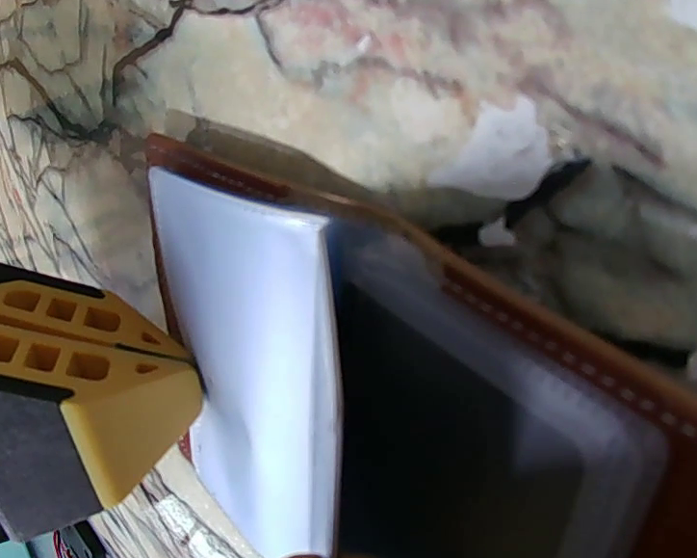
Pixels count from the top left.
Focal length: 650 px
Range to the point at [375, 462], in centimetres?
11.1 centimetres
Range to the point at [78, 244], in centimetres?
23.8 centimetres
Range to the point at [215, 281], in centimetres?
14.1 centimetres
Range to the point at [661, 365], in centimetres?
7.9 centimetres
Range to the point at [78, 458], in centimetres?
13.6 centimetres
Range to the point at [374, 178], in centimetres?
11.0 centimetres
